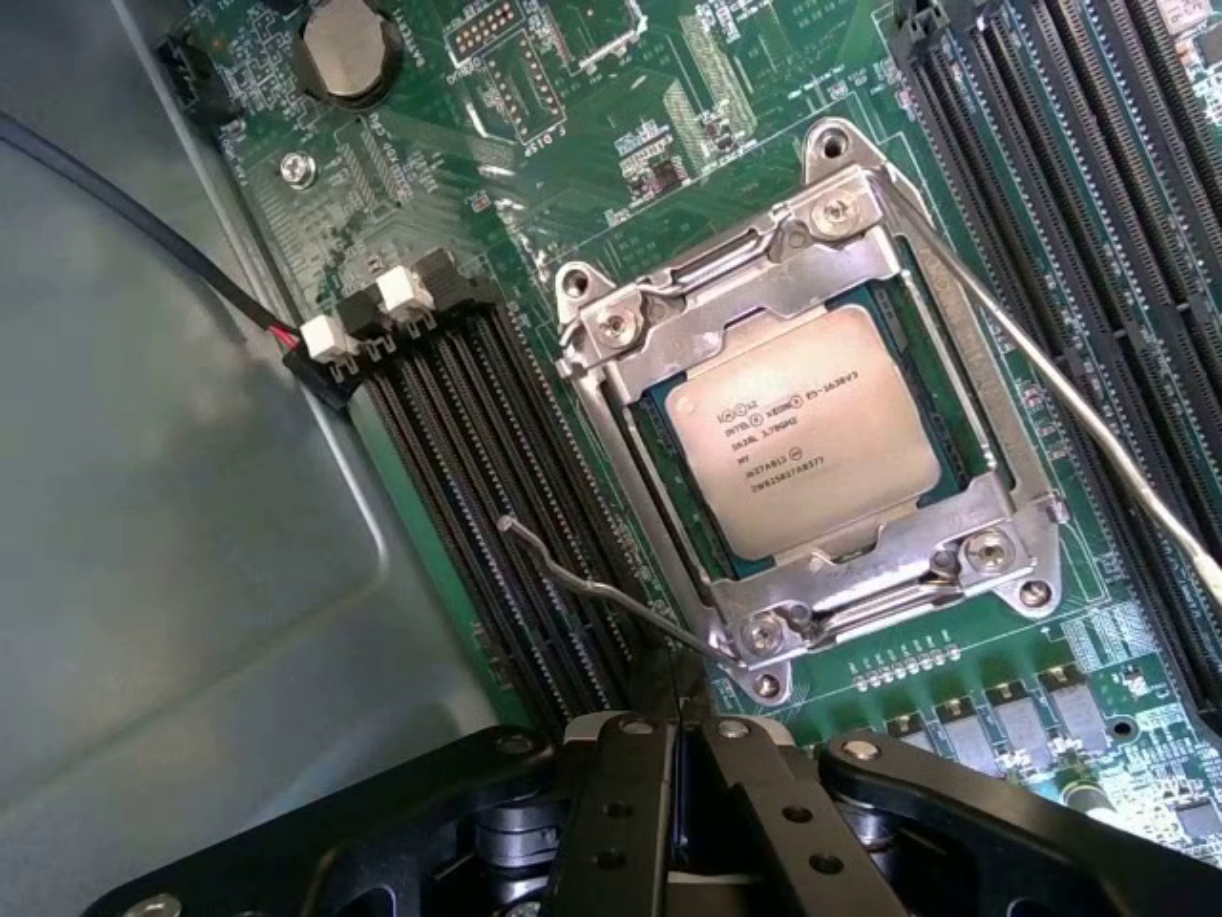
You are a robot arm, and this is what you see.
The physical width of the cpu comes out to 43 mm.
